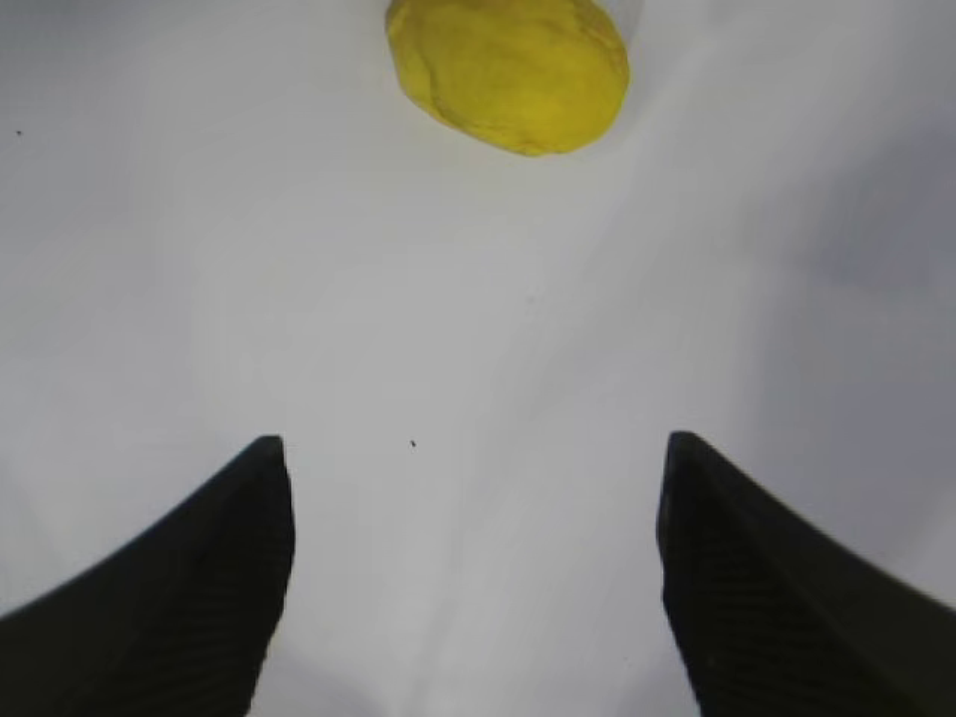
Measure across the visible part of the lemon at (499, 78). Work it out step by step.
True span ≈ 6.4 cm
Edges: (398, 78), (631, 78)
Apparent span = 631 − 398 = 233 px
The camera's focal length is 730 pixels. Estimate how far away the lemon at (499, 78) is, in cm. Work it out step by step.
Distance = focal length × true span ÷ apparent span = 730 × 6.4 ÷ 233 = 20.1 cm
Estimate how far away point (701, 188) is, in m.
0.253
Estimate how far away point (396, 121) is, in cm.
22.7
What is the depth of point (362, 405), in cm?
25.6
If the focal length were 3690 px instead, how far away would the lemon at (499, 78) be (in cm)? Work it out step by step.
Distance = focal length × true span ÷ apparent span = 3690 × 6.4 ÷ 233 = 101.4 cm
